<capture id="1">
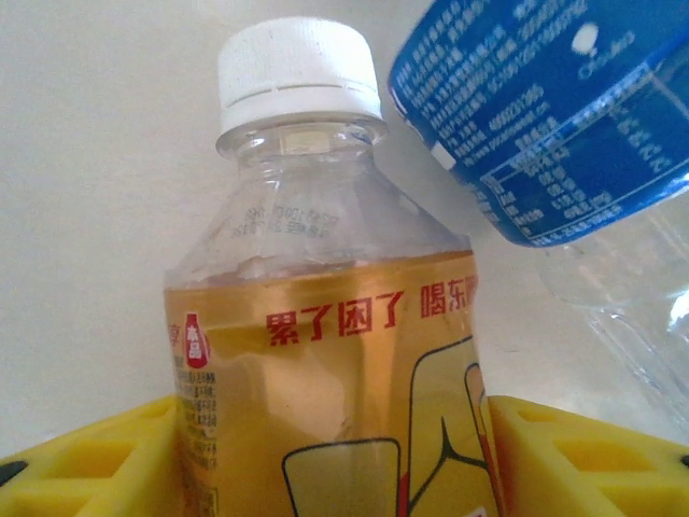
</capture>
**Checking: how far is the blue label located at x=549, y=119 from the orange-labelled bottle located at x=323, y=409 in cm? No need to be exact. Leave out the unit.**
5

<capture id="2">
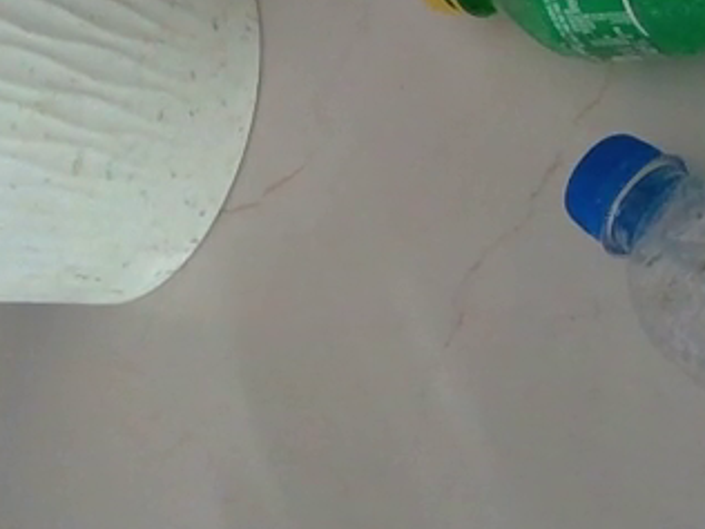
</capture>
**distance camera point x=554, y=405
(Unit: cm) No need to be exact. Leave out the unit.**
29

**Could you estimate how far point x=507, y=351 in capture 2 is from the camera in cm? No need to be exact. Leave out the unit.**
30

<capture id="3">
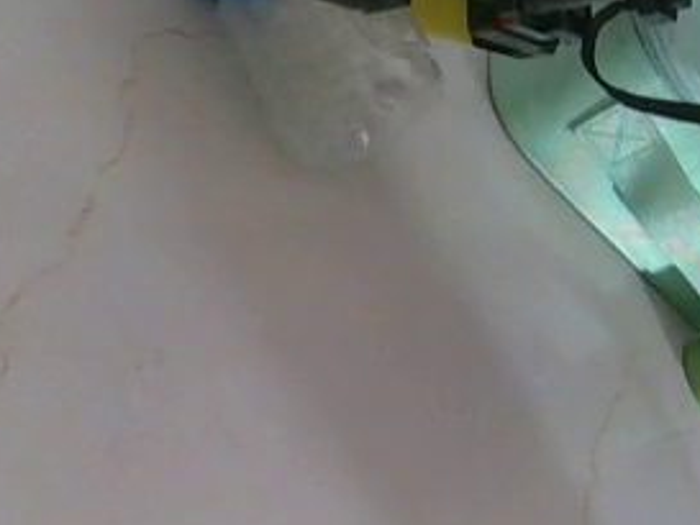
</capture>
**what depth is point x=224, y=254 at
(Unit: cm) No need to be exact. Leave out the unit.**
34

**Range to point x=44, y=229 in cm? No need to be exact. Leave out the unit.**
29

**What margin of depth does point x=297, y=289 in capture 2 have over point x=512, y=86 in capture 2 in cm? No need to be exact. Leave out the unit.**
6

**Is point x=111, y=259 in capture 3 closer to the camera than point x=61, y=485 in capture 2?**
Yep

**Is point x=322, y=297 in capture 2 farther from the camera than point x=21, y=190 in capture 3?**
Yep

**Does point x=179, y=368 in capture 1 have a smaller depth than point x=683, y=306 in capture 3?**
Yep

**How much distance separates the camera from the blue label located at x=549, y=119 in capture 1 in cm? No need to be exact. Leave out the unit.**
6

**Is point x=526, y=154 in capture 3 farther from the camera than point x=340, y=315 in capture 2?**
Yep

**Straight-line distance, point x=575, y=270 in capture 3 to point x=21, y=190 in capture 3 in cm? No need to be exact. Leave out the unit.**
31

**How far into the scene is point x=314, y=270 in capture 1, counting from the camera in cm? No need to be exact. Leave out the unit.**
6

